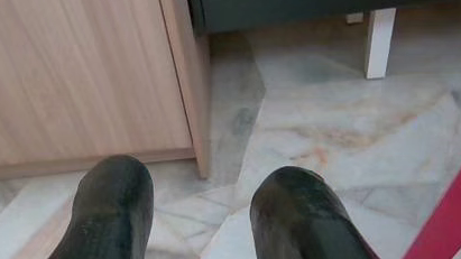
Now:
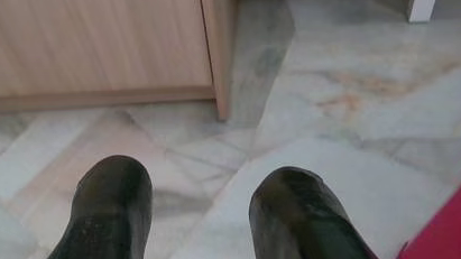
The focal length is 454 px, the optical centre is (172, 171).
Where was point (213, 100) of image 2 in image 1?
[194, 159]
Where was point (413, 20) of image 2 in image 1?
[370, 77]
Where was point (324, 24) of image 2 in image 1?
[291, 83]
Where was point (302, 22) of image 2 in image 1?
[271, 83]
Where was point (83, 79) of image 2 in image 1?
[71, 146]
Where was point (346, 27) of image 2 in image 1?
[311, 85]
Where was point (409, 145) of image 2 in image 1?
[377, 192]
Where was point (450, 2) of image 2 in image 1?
[402, 59]
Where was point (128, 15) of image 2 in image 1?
[111, 88]
